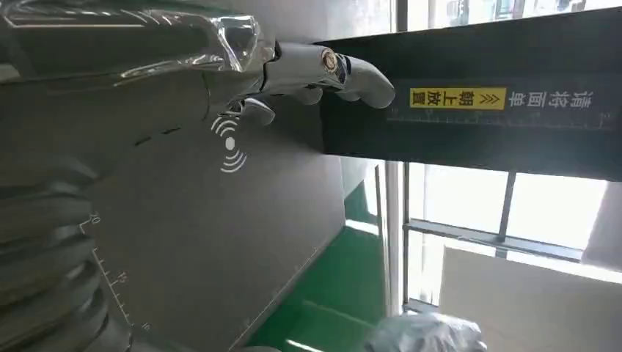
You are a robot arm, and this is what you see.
Operator: farther from camera: the black post at (477, 110) or the spot at pixel (546, 70)?
Robot: The black post at (477, 110) is deeper.
Operator: How far off is the spot at pixel (564, 138) from whoever took this picture?
Robot: 28 centimetres.
Operator: Checking: how far is the spot at pixel (600, 147) from my camera right now?
Robot: About 26 centimetres from the camera.
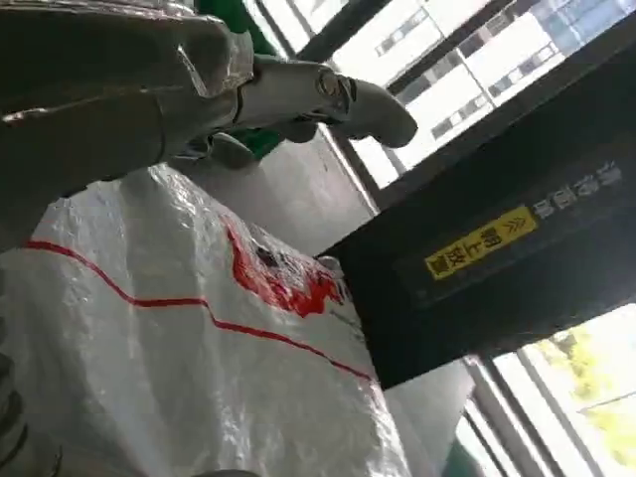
Operator: How far off is the spot at pixel (483, 230) from whoever took this picture?
Robot: 34 centimetres.
Operator: Checking: how far is the spot at pixel (475, 163) from my camera right now?
Robot: About 34 centimetres from the camera.
